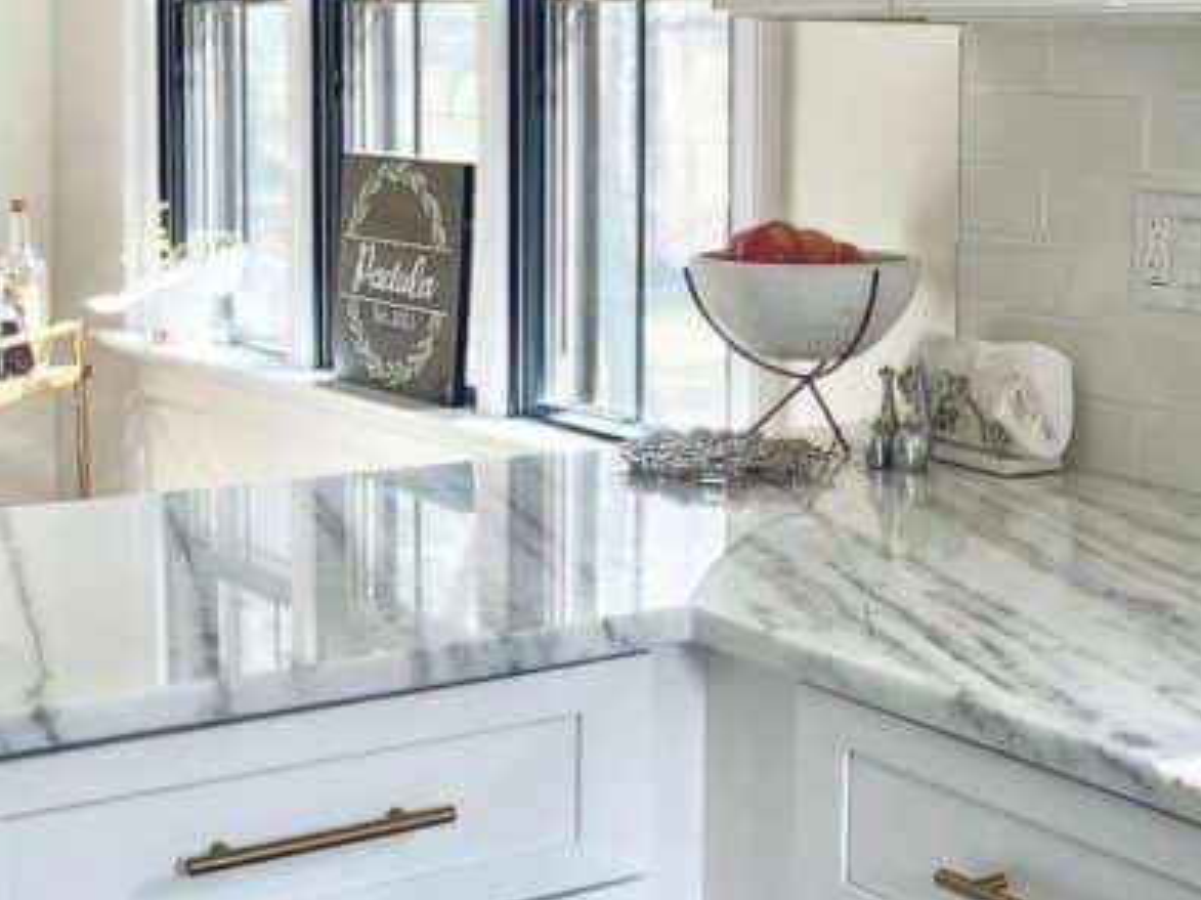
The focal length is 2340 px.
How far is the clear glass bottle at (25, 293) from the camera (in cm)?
439.5
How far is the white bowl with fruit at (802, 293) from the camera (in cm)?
235.0
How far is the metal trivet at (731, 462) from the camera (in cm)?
231.4
